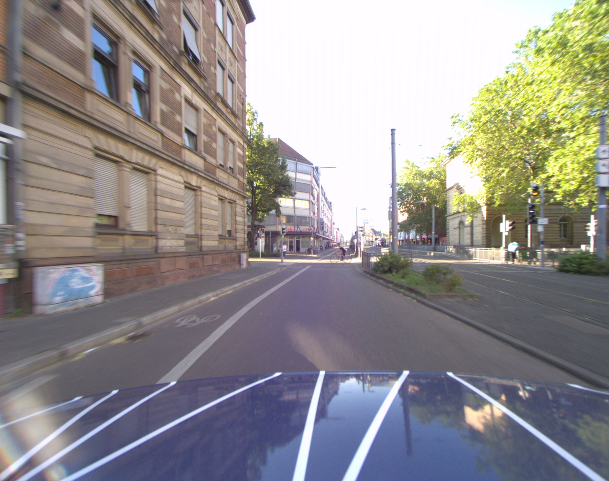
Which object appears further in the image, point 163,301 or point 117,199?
point 117,199

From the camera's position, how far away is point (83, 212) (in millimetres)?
6867

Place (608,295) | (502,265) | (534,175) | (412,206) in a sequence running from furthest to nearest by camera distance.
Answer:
(412,206)
(534,175)
(502,265)
(608,295)

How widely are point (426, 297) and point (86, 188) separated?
967 centimetres

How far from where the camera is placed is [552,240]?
94.6 ft

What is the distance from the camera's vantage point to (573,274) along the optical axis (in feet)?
31.6

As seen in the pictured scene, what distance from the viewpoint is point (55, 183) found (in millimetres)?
6274

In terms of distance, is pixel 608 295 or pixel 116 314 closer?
pixel 116 314

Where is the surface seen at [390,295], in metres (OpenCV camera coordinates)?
(2.87, 1.79, 7.87)

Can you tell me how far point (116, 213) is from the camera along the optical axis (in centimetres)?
801

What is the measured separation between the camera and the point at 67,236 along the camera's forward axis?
6.46 metres

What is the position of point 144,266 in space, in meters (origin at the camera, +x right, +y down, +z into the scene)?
(-5.26, 0.89, 8.64)

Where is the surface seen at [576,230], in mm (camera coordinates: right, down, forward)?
(34159, -1271, 28460)

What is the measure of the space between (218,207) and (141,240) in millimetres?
5573

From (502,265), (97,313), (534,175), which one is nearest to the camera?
(97,313)

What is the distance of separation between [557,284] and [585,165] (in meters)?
10.7

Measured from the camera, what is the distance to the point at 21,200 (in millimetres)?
5682

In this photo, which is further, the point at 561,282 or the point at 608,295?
the point at 561,282

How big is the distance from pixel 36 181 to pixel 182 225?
4776 millimetres

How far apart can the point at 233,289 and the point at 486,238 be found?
109 feet

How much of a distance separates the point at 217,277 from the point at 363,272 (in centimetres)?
814

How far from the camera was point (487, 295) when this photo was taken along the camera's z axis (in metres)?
7.39

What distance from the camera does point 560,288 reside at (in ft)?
26.8
